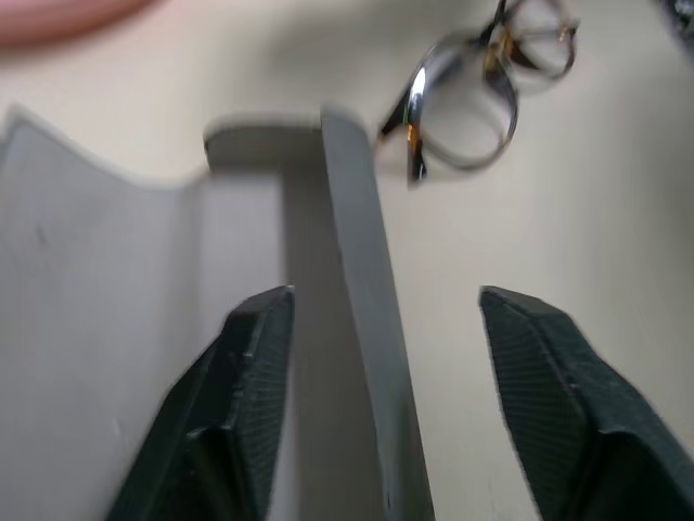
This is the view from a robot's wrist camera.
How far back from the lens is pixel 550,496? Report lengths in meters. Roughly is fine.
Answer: From the viewpoint of this photo, pixel 550,496 is 0.07 meters away.
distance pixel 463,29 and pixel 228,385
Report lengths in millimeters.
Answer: From pixel 463,29 to pixel 228,385 it is 212 millimeters.
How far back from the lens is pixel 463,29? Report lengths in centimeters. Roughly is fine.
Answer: Pixel 463,29 appears at a camera distance of 21 centimeters.
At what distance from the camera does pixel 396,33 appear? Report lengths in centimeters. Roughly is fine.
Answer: In camera coordinates, pixel 396,33 has a depth of 21 centimeters.
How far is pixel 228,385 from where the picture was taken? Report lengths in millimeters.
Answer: Pixel 228,385 has a depth from the camera of 65 millimeters.
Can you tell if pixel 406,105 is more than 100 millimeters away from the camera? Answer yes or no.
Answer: Yes.
